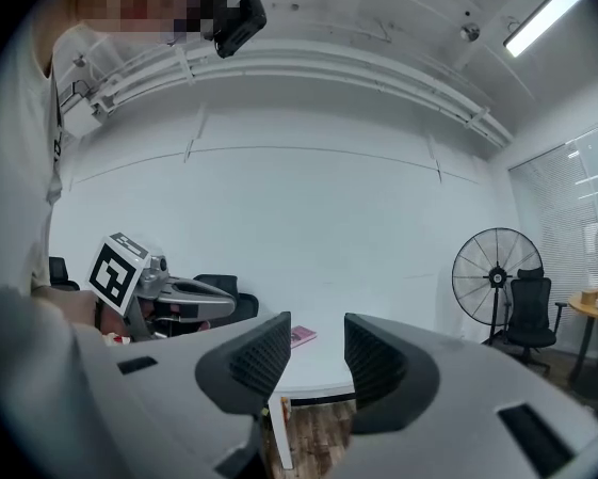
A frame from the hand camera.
The depth of the point at (267, 253) is 4.0 feet.
From where the picture was taken, the point at (323, 340) is about 2.9 feet away.
The actual distance between the point at (194, 307) and the point at (348, 248) is close to 3.8 feet.
